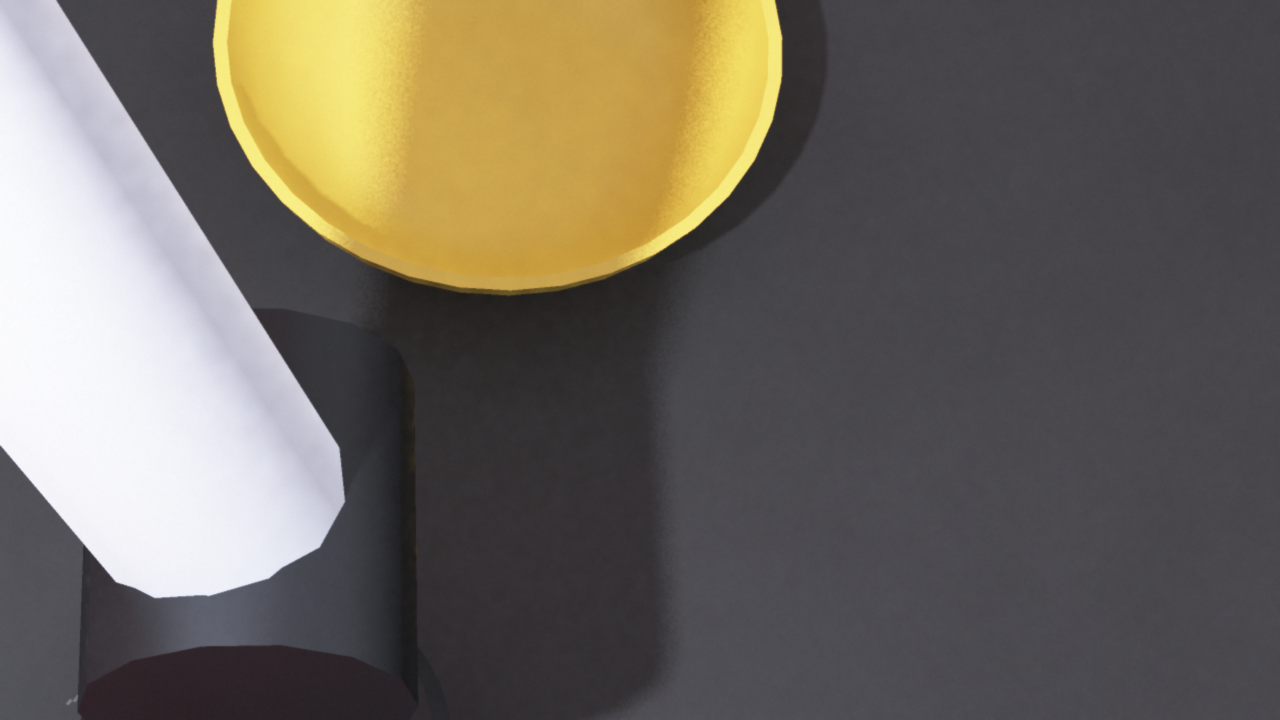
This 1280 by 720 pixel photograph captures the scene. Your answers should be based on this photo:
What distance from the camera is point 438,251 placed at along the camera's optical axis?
2.456 feet

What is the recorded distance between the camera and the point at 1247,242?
77.6cm

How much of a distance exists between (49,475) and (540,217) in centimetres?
26.7

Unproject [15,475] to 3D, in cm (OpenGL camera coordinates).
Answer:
(-13.5, -2.5, -72.6)

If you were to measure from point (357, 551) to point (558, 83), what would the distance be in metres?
0.242

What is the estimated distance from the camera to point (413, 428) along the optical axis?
0.590 metres

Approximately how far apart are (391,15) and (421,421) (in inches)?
4.09

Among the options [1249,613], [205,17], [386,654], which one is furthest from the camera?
[205,17]

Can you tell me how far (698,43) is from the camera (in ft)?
2.539

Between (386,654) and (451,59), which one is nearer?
(386,654)

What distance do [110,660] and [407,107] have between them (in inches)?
9.79

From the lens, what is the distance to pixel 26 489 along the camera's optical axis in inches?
28.53

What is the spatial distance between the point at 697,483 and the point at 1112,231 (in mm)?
118

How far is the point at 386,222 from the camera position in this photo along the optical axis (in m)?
0.752

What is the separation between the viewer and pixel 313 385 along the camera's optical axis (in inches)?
22.28

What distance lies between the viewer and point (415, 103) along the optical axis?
77.2cm

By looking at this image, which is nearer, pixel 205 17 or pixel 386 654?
pixel 386 654

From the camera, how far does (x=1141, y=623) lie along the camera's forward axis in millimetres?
729

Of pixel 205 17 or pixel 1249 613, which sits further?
pixel 205 17

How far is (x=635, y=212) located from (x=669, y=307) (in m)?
0.023

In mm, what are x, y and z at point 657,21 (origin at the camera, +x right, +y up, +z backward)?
(4, 79, -781)

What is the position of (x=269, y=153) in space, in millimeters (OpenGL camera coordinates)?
(-82, 46, -740)

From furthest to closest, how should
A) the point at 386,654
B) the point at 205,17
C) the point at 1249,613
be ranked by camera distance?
the point at 205,17 > the point at 1249,613 > the point at 386,654
